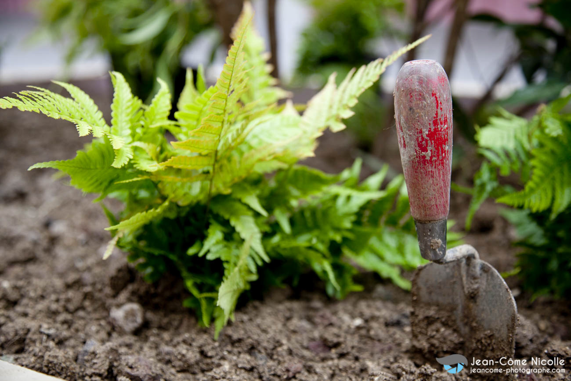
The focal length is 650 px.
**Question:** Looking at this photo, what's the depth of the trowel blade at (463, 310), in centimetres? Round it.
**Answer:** 49 centimetres

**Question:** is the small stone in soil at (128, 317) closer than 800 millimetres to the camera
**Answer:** Yes

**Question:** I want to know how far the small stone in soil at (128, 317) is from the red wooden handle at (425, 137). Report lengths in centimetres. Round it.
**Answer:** 29 centimetres

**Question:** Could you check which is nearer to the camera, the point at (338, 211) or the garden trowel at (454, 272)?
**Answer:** The garden trowel at (454, 272)

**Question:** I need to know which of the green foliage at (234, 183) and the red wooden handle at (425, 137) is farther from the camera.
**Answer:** The green foliage

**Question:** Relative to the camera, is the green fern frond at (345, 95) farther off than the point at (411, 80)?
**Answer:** Yes

